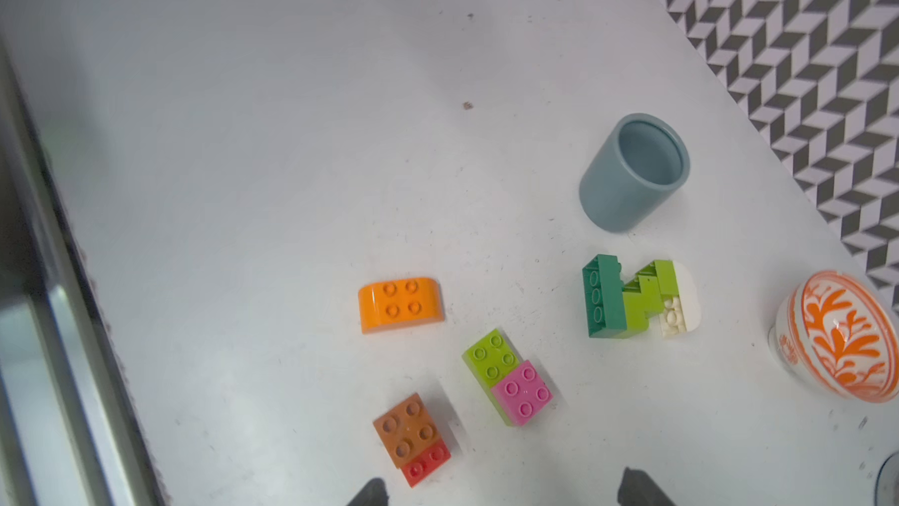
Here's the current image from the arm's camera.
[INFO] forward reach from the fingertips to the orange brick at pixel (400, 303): 16.2 cm
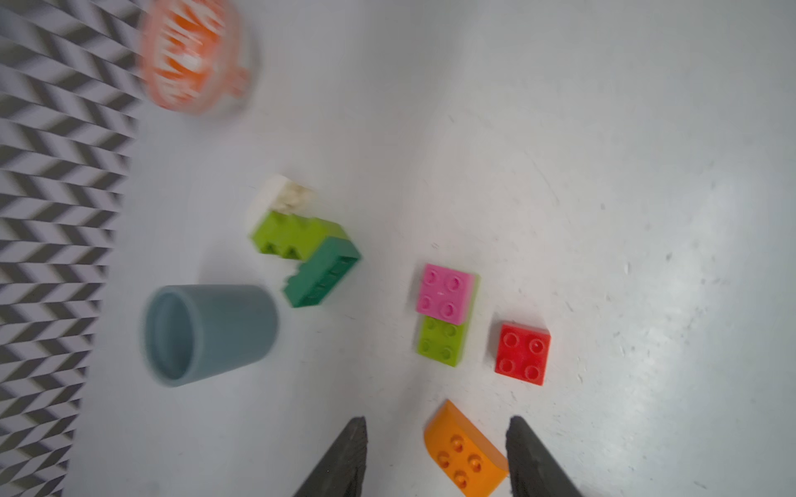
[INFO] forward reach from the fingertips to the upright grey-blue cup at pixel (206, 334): 10.9 cm
